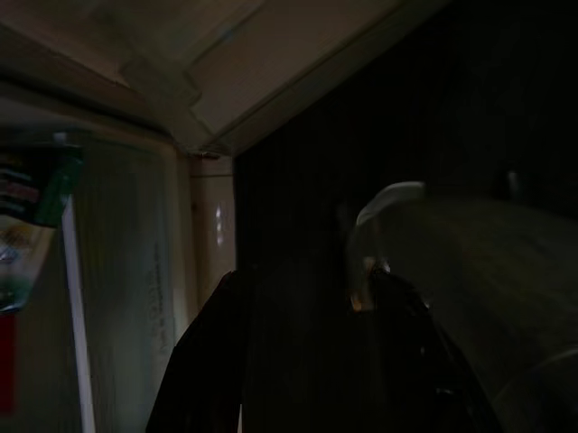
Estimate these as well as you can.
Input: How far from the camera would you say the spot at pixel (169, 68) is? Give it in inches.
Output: Looks like 11in.
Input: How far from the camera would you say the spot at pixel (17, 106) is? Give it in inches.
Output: Looks like 11in.
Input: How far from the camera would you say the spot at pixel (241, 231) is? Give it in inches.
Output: Looks like 26in.
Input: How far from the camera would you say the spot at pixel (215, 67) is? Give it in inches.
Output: Looks like 12in.
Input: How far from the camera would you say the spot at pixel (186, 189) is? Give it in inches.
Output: Looks like 25in.
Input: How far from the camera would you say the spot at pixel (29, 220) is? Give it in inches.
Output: Looks like 14in.
